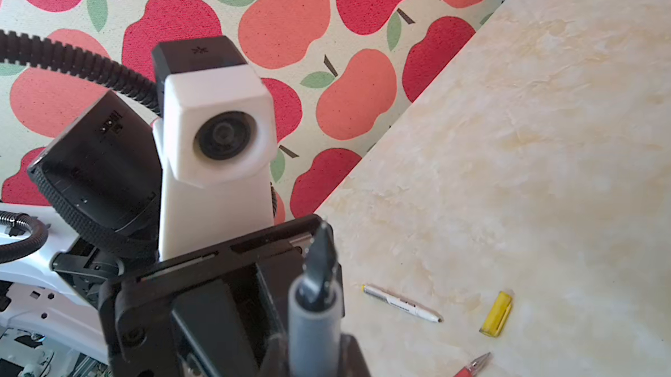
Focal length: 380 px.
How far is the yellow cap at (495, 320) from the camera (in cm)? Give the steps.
Real size ≈ 4.1 cm
Edges: (488, 335), (509, 295)
Size in pixels = sqrt((509 - 488)^2 + (335 - 295)^2) = 45 px
Distance from the camera = focal length * real size / size in pixels = 380 * 4.1 / 45 = 34.6 cm
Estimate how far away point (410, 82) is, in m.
0.781
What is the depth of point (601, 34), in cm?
48.9
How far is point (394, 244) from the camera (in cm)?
52.9
